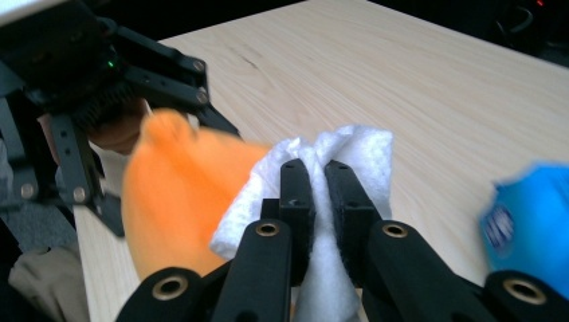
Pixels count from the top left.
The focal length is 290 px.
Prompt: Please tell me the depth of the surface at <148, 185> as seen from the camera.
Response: That's 10.5 cm.

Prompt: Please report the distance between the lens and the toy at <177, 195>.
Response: Its depth is about 10.5 cm.

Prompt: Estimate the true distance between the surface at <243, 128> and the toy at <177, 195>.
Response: roughly 23.5 cm

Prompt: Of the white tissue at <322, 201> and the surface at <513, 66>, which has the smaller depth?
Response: The white tissue at <322, 201>, by the look of it.

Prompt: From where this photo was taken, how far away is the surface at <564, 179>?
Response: Looks like 17.8 cm.

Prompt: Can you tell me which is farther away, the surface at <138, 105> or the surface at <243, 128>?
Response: The surface at <243, 128>, it's more distant.

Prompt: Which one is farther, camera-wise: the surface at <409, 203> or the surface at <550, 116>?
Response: It would be the surface at <550, 116>.

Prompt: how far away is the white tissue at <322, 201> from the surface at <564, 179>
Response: Best guess: 18.1 cm.

